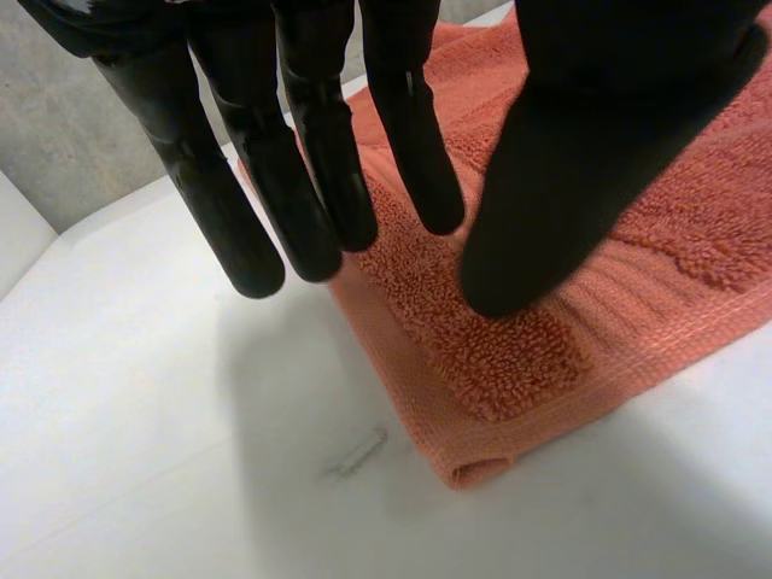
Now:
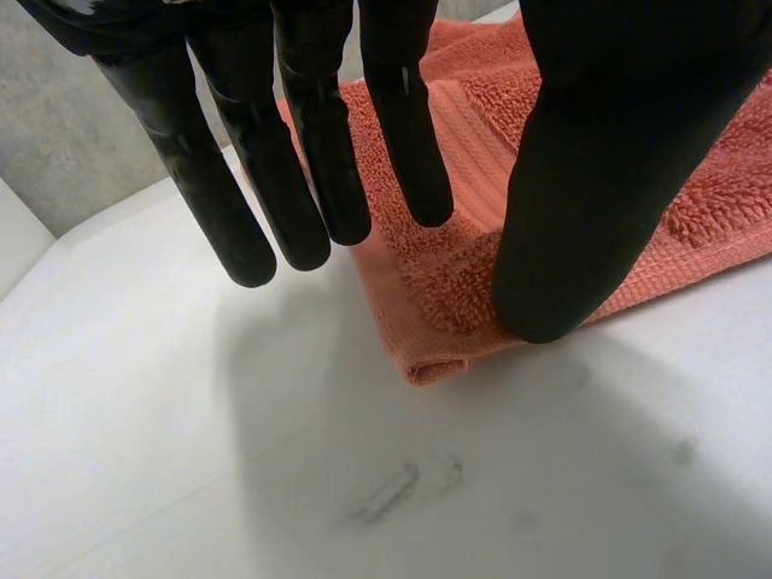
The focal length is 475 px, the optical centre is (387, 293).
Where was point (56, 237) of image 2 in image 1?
[58, 232]
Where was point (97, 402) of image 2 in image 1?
[103, 383]
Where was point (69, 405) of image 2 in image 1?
[78, 387]
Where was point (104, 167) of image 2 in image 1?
[105, 164]
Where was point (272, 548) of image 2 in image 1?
[260, 499]
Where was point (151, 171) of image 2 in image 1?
[152, 169]
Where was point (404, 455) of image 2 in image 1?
[376, 421]
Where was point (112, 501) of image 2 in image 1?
[120, 467]
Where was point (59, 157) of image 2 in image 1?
[61, 154]
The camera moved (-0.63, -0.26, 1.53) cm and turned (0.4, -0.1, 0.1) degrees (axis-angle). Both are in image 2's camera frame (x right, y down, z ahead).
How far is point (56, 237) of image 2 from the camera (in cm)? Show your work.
Match in image 1: (58, 232)
Lens distortion: small
Without the rotation = (58, 232) rotated by (-0.4, 0.1, -0.1) degrees = (59, 236)
Disparity in x = 59 - 56 = 3 px, too small to triangulate
Depth by eye ≈ 57.5 cm
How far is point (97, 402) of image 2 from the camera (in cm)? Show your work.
Match in image 1: (103, 383)
Lens distortion: small
Without the rotation = (103, 383) rotated by (-0.4, 0.1, -0.1) degrees = (104, 387)
Disparity in y = 387 - 402 = -15 px
Pixels from centre = 387 - 293 = 94 px
Depth = (focal length · move down - pixels from centre · move ahead) / disparity = (475 · (-0.26) - 94 · 1.53) / (-15) = (-123.5 - 143.82) / (-15) = -267.32 / (-15) = 17.8 cm
